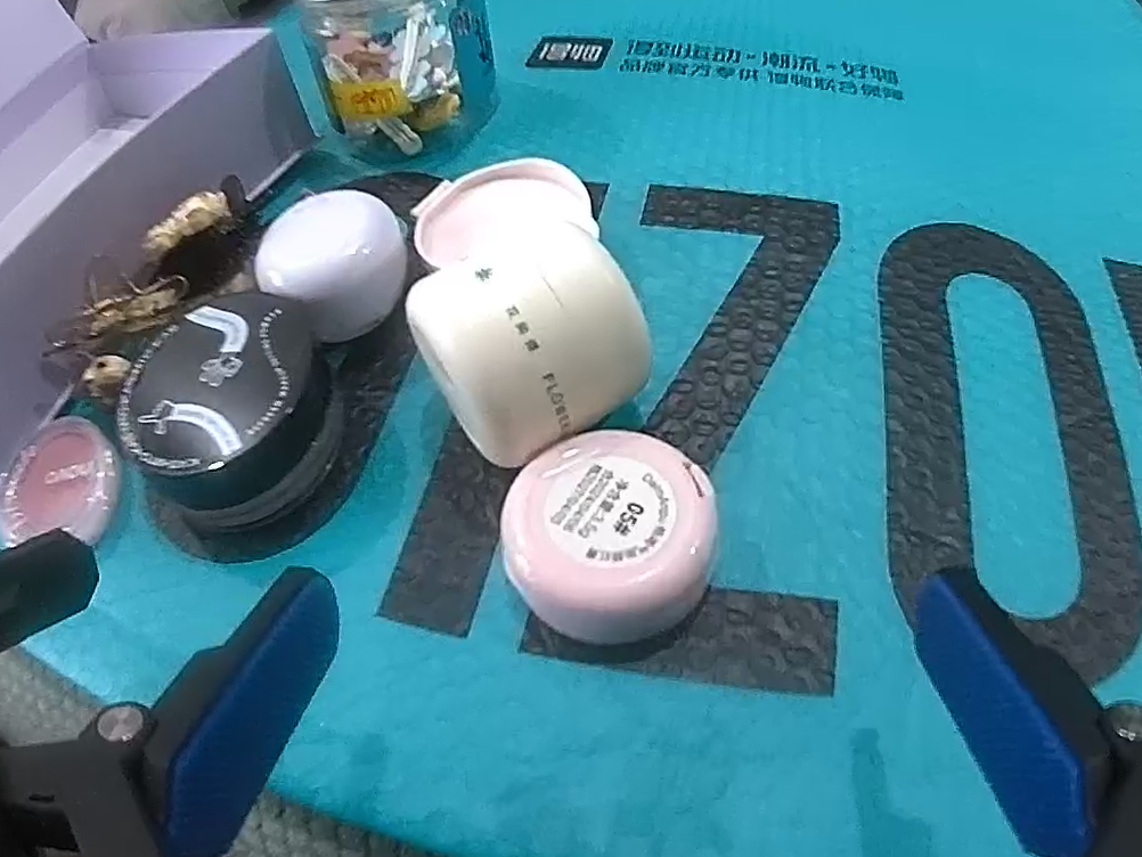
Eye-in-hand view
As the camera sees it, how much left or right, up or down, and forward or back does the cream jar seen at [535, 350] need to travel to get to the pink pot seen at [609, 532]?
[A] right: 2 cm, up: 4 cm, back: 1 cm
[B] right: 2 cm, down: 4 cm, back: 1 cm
B
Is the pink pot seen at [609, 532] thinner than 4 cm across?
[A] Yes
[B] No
B
